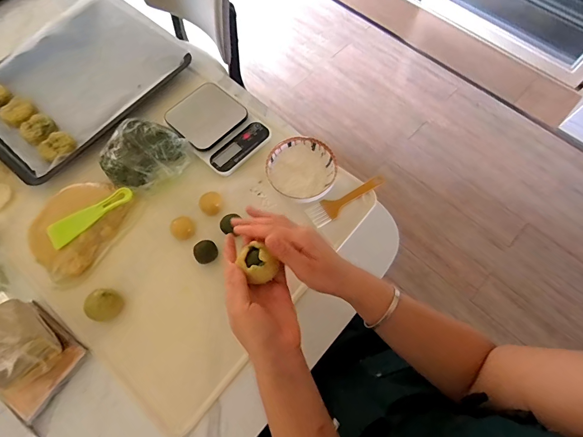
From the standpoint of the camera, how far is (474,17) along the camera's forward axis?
168.7cm

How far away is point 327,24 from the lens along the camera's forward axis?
180.4 centimetres

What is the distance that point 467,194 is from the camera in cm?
140.4

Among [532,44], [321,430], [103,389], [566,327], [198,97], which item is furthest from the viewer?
[532,44]

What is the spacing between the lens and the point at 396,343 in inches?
16.33

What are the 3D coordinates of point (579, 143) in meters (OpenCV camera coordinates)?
(1.289, -0.338, 1.484)

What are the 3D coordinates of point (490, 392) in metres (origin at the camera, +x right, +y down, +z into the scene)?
(0.216, 0.188, 0.359)

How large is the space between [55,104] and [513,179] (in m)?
1.62

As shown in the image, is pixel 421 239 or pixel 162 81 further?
pixel 421 239

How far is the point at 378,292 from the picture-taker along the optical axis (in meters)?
0.39

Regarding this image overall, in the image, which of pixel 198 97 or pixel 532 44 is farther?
pixel 532 44

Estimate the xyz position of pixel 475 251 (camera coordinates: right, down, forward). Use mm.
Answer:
(725, 129, 1305)

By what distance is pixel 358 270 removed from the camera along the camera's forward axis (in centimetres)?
39.1

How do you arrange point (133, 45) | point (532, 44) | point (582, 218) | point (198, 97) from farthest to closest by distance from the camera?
point (532, 44)
point (582, 218)
point (133, 45)
point (198, 97)

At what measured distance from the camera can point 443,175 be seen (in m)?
1.44

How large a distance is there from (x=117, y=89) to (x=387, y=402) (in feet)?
2.41

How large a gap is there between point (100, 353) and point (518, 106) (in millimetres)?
1875

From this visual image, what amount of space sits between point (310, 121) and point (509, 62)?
1130 mm

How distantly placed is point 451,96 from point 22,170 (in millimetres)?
1686

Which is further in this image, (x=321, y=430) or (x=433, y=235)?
(x=433, y=235)

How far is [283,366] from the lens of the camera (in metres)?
0.34

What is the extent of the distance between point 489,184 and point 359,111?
0.67 m

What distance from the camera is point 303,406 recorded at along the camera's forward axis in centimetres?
34.4
